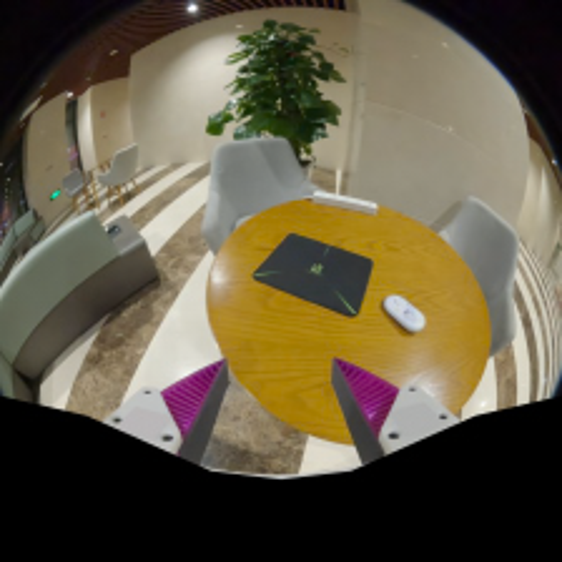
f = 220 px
Q1. Which is farther out, the surface at (412,131) or the white computer mouse at (405,312)?
A1. The surface at (412,131).

Q2. Is the camera more than 50 centimeters away from the table stand pale grey chairs at (252,176)? Answer yes or no.
A2. Yes.

Q3. 500 centimeters — is the surface at (337,136) closer than that to the camera? Answer yes or no.
A3. Yes.

Q4. How far back from the lens is the surface at (452,377)? No need to be exact.
A4. 31 centimeters.

Q5. For this image, determine the depth of the round wooden table at (302,352). No need to be exact.
A5. 37 centimeters.

Q6. Is it the case that the surface at (329,136) is closer to the camera than the surface at (289,339)? Answer yes or no.
A6. No.

Q7. Estimate how far from the lens the surface at (252,164) is. No need to be exact.
A7. 117 centimeters.

Q8. Checking: how far is the surface at (372,131) from my camera right now? No need to be exact.
A8. 86 centimeters.

